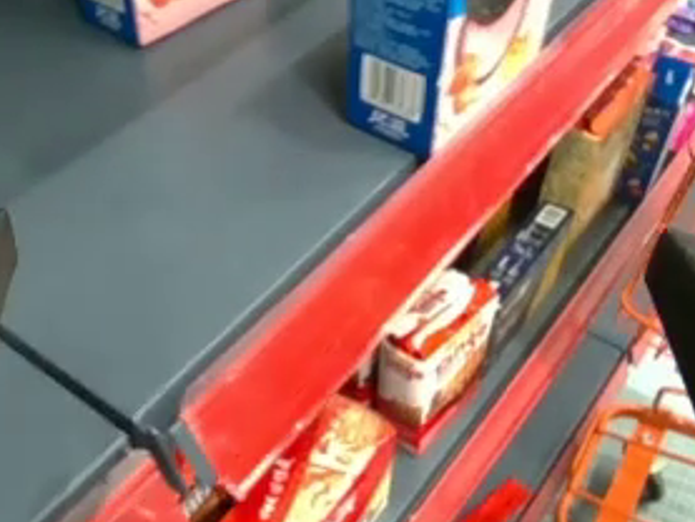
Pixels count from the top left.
the spot at (33, 202) depth estimate	33.7 cm
distance camera to the spot at (495, 176)	40.1 cm
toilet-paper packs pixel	Not in this picture
shelf position in the image	(41, 109)
